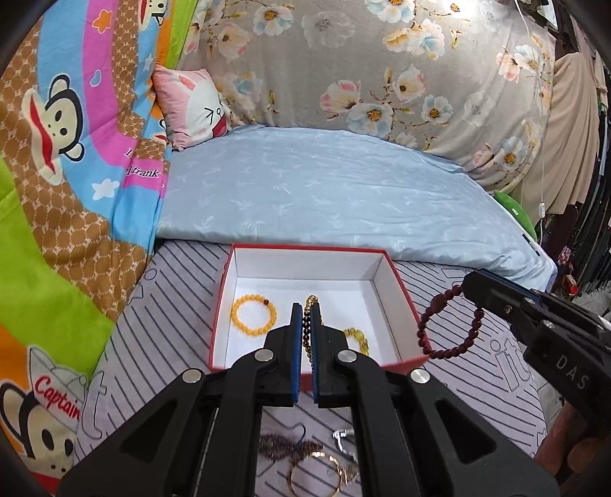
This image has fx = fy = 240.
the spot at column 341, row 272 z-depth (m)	0.362
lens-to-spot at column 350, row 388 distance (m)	0.067
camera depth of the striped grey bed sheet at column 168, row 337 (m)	0.247
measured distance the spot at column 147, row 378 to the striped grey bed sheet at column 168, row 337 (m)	0.065
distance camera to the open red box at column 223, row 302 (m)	0.258
